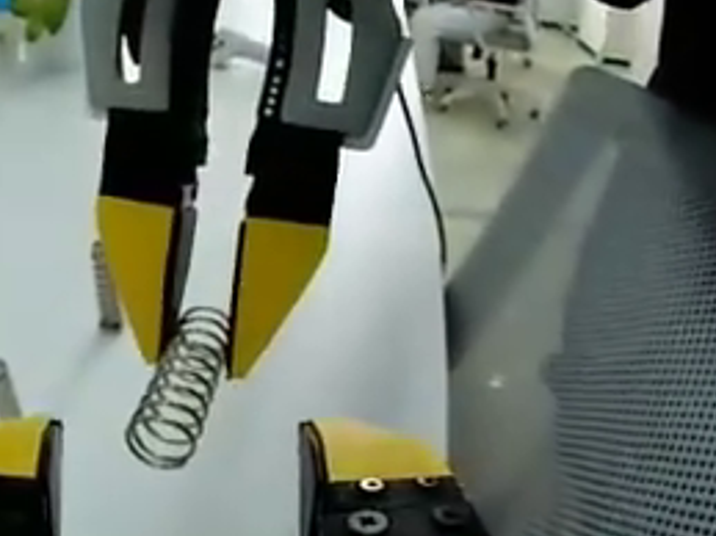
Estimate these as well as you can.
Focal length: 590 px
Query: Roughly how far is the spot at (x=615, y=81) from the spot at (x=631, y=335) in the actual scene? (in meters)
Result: About 0.141 meters, straight-line.
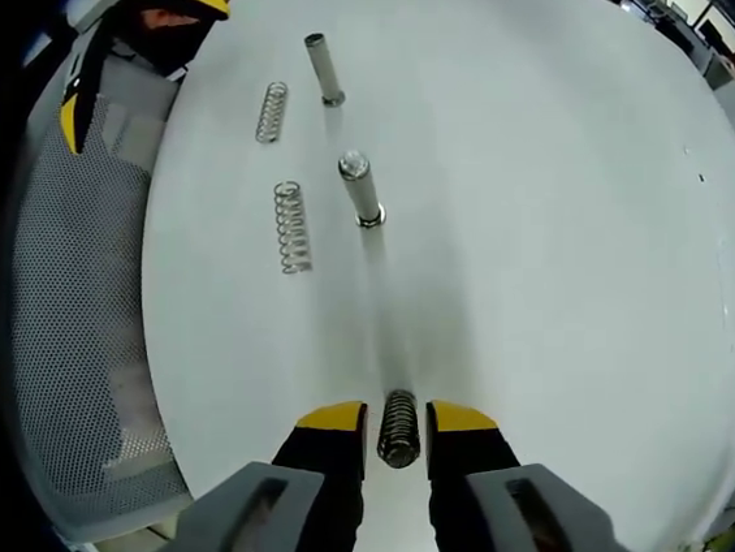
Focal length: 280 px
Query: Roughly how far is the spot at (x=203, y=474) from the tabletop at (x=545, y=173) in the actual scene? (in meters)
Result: About 0.326 meters, straight-line.
